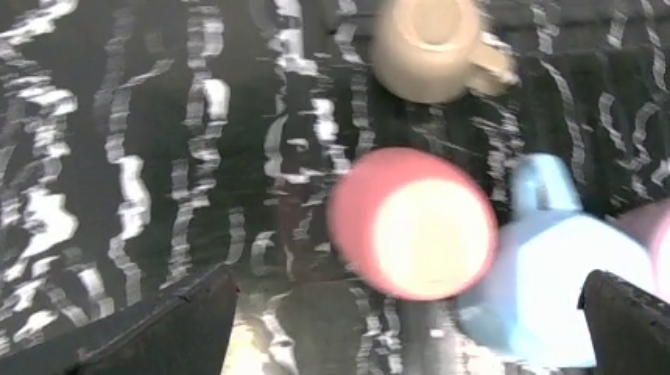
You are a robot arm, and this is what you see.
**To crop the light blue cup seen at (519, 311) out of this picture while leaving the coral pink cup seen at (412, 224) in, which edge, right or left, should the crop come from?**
Right

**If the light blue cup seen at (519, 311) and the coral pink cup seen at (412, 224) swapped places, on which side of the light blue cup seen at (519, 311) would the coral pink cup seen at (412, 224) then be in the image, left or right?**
Right

